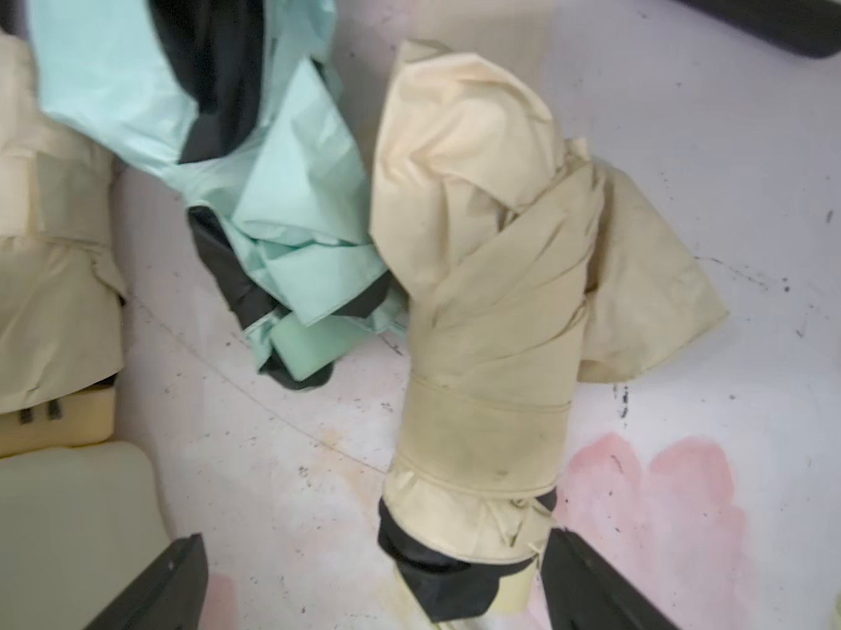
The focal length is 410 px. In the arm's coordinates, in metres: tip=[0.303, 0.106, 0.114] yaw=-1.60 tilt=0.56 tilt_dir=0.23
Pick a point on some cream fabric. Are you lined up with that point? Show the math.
Cream fabric: at (15, 338)
Spot straight below the gripper: (395, 488)
Gap right in the picture ≈ -0.149 m
Gap up in the picture ≈ 0.048 m
Picture right, in the arm's axes = (cos(yaw), sin(yaw)) = (cos(-1.60), sin(-1.60)) = (-0.029, -1.000)
Picture up, in the arm's axes = (-sin(yaw), cos(yaw)) = (1.000, -0.029)
Move = gap right × picture right + gap up × picture up = -0.149 × (-0.029, -1.000) + 0.048 × (1.000, -0.029) = (0.052, 0.148) m
New position = tip + move = (0.303, 0.106) + (0.052, 0.148) = (0.355, 0.254) m
Distance to move = √(0.052² + 0.148²) = 0.157 m
Lined up (within 0.02 m)? 0.157 ≥ 0.02, so no
